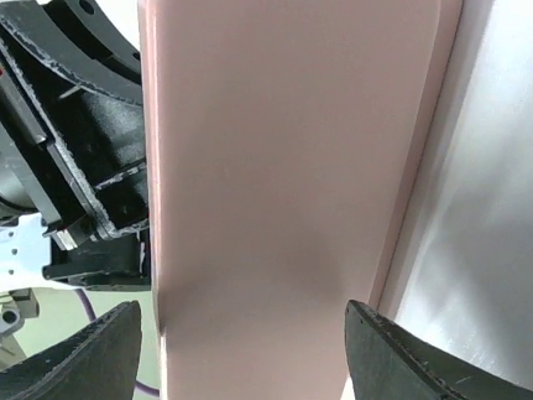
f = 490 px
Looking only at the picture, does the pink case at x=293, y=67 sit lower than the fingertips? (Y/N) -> N.
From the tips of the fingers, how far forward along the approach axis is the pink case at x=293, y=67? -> ~2.3 cm.
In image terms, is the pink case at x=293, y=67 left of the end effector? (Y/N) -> N.
